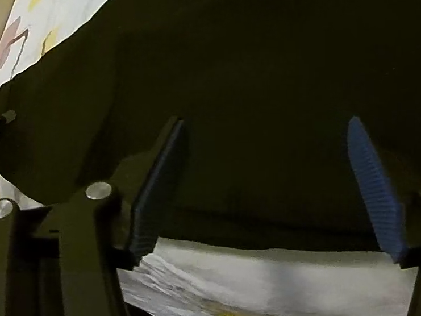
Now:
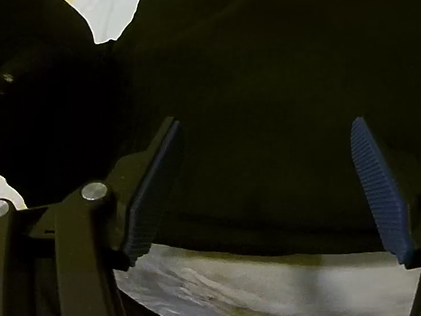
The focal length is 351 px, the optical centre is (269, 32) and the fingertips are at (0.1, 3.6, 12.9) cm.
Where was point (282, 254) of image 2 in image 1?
[259, 248]
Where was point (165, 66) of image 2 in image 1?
[147, 45]
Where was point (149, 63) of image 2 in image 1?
[133, 45]
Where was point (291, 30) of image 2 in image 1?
[281, 18]
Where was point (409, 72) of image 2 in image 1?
[399, 70]
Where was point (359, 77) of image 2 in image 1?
[347, 71]
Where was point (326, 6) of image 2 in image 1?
out of view
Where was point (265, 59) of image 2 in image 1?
[251, 45]
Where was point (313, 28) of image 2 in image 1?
[304, 17]
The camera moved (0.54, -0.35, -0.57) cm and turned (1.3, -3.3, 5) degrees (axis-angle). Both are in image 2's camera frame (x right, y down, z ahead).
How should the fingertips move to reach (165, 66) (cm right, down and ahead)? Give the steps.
In image 1: (147, 45)
Lens distortion: small
Corrected for the turn = (147, 45) rotated by (-1.3, 3.3, -5) degrees = (171, 62)
Parallax in x = 171 - 165 = 6 px, too small to triangulate
Depth by eye ~ 23.8 cm
Right of the camera ~ -7.3 cm
Down from the camera ~ 2.4 cm
From the fingertips = (right, down, depth) - fingertips = (-7.3, 2.4, 23.8) - (0.1, 3.6, 12.9) = (-7.4, -1.2, 10.9) cm
Would the fingertips close on that exact spot? no
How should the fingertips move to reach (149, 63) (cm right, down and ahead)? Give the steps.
In image 1: (133, 45)
Lens distortion: small
Corrected for the turn = (133, 45) rotated by (-1.3, 3.3, -5) degrees = (158, 63)
Parallax in x = 158 - 149 = 9 px, too small to triangulate
Depth by eye ~ 25.1 cm
Right of the camera ~ -9.0 cm
Down from the camera ~ 2.4 cm
From the fingertips = (right, down, depth) - fingertips = (-9.0, 2.4, 25.1) - (0.1, 3.6, 12.9) = (-9.1, -1.2, 12.2) cm
Would the fingertips close on that exact spot? no
